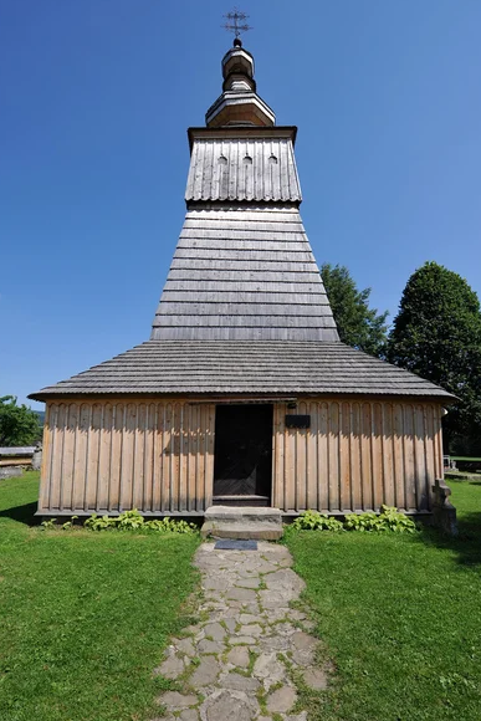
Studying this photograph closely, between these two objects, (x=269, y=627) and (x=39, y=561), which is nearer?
(x=269, y=627)

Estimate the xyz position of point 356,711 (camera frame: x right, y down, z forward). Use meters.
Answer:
(0.84, 2.54, 2.85)

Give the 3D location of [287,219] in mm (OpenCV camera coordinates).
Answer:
(1608, -4823, 13383)

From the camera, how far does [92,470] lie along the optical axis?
8245 mm

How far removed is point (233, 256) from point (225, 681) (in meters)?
10.8

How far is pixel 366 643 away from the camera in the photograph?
12.3ft

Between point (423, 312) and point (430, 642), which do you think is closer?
point (430, 642)

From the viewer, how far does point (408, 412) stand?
8636mm

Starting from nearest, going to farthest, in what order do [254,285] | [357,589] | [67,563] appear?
[357,589] < [67,563] < [254,285]

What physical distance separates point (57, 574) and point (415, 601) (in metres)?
4.72

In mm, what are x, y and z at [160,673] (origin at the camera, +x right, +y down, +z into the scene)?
(-671, 2632, 3318)

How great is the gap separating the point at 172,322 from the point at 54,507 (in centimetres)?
538

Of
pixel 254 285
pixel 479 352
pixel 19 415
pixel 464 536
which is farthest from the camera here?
pixel 19 415

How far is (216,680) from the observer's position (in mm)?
3252

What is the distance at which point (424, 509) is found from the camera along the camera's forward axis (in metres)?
8.35

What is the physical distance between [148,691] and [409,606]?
3073 mm

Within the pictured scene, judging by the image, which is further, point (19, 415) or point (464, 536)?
point (19, 415)

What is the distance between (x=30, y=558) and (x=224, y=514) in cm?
339

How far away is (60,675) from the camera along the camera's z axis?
10.7 ft

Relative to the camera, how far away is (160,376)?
8678 mm

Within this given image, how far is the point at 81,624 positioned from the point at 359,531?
217 inches

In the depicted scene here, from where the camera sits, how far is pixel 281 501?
827 cm

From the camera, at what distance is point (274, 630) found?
160 inches
